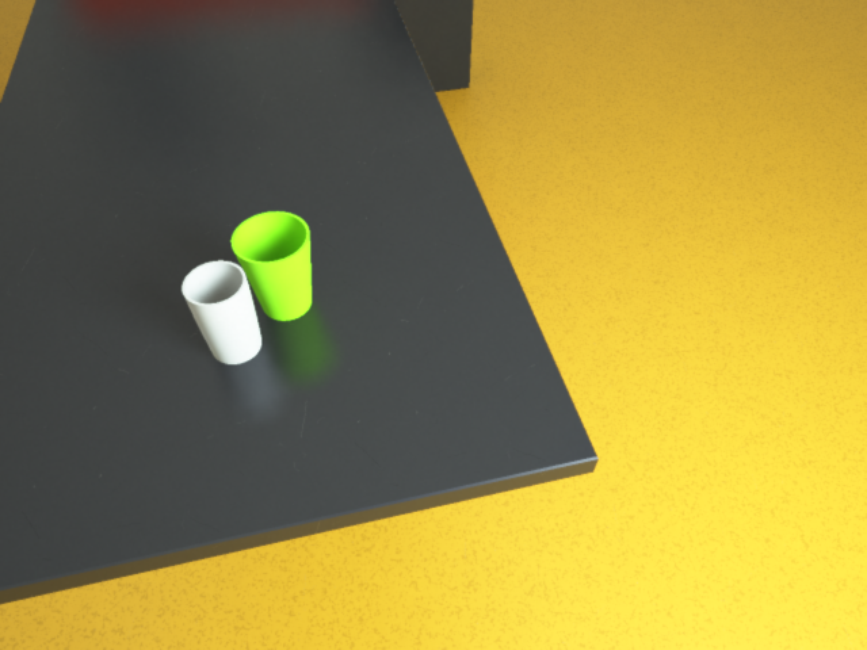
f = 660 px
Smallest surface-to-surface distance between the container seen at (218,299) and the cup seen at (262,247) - 0.7 cm
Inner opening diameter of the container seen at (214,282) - 5.4 cm
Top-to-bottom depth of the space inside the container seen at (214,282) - 9.3 cm
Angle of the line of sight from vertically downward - 40 deg
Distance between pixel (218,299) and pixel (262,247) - 7.5 cm
